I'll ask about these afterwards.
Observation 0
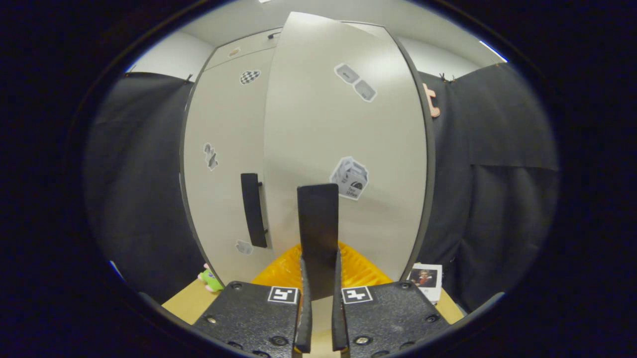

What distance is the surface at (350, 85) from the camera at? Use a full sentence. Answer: The estimated depth of the surface at (350, 85) from the camera is 0.178 m.
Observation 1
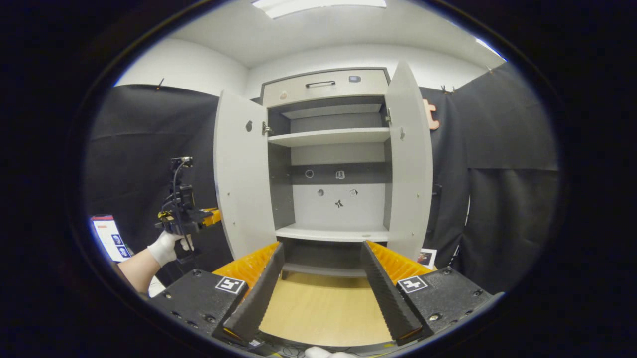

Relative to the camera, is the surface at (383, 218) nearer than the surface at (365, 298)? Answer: No
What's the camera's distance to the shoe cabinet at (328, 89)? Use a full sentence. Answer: Seen from the camera, the shoe cabinet at (328, 89) lies at a depth of 0.513 m.
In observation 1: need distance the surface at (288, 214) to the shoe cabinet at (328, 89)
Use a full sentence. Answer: The Euclidean distance from the surface at (288, 214) to the shoe cabinet at (328, 89) measures 0.718 m.
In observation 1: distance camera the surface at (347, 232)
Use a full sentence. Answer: Measured from the camera, the surface at (347, 232) is 0.715 m away.
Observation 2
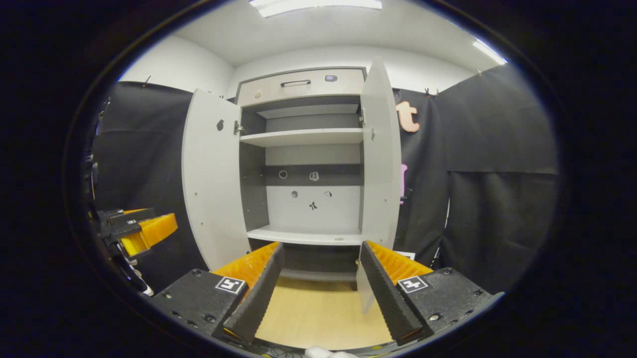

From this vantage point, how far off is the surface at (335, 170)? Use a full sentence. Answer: From the lens, the surface at (335, 170) is about 0.850 m away.
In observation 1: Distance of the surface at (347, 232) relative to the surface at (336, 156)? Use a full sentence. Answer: A string stretched from the surface at (336, 156) to the surface at (347, 232) would measure 0.461 m.
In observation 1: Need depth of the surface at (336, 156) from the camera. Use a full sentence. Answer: The surface at (336, 156) has a depth from the camera of 0.870 m.
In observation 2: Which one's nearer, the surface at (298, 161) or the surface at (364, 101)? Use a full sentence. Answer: Of the surface at (298, 161) and the surface at (364, 101), nearest the camera position is the surface at (364, 101).
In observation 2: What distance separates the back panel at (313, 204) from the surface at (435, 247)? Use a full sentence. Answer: Between the back panel at (313, 204) and the surface at (435, 247), the distance is 1.163 m.
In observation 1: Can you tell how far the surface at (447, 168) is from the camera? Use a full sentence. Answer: The camera depth at the surface at (447, 168) is 0.892 m.
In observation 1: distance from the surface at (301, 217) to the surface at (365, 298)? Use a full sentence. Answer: The Euclidean distance from the surface at (301, 217) to the surface at (365, 298) measures 0.654 m.
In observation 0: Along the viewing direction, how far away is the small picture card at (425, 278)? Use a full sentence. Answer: From the lens, the small picture card at (425, 278) is about 0.443 m away.
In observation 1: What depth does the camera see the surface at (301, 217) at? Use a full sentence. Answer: From where the picture was taken, the surface at (301, 217) is about 0.958 m away.
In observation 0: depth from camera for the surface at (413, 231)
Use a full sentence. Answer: From where the picture was taken, the surface at (413, 231) is about 0.246 m away.
